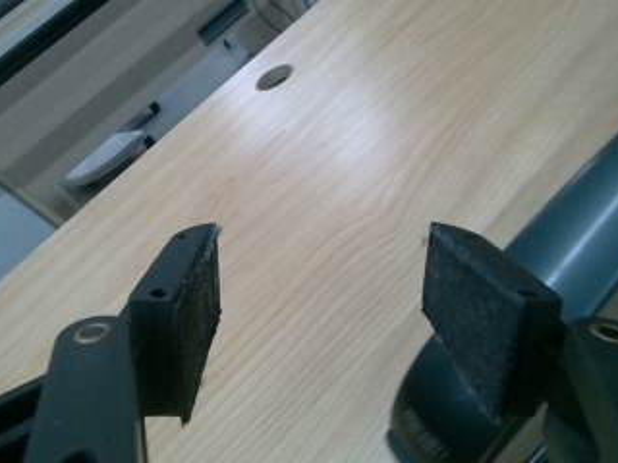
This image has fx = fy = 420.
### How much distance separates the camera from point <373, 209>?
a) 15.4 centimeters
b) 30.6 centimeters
b

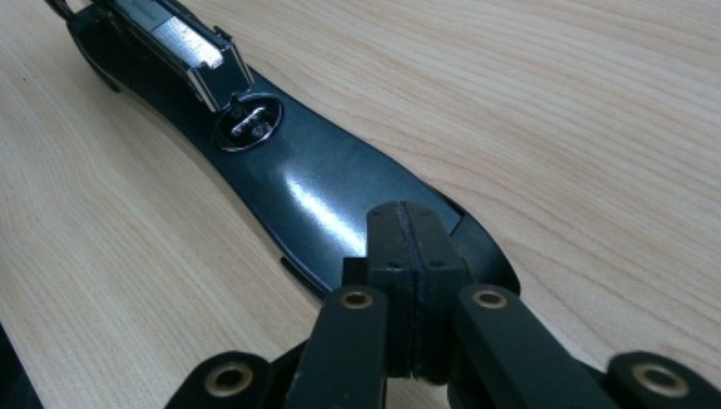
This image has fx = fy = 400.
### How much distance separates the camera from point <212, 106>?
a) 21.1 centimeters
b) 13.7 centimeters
b

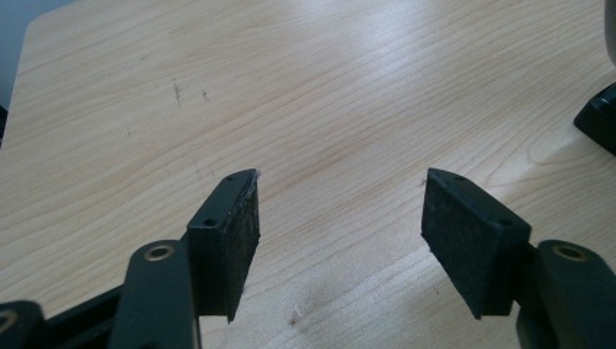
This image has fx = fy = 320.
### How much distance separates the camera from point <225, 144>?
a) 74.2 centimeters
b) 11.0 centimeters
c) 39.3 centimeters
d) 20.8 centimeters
d

